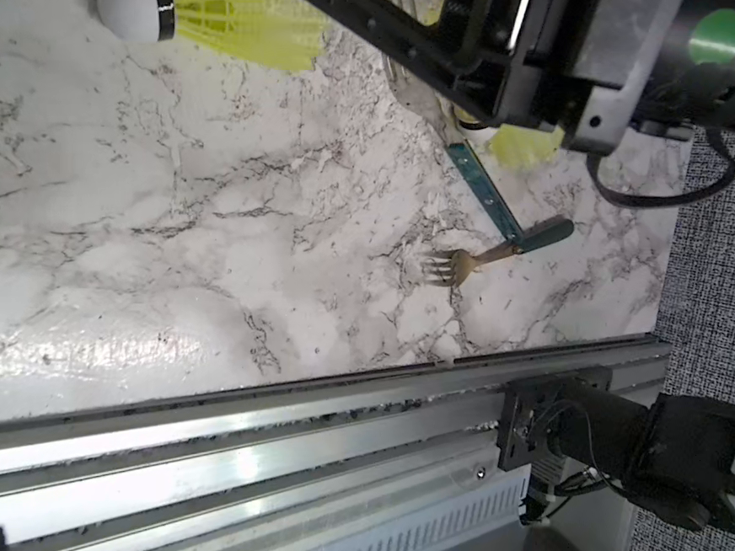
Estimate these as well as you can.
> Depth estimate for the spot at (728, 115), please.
Its depth is about 0.200 m.
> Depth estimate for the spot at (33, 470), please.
Its depth is about 0.207 m.
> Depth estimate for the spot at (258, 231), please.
Its depth is about 0.268 m.
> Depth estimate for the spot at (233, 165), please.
Its depth is about 0.249 m.
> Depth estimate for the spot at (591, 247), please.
Its depth is about 0.564 m.
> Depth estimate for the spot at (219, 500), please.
Its depth is about 0.287 m.
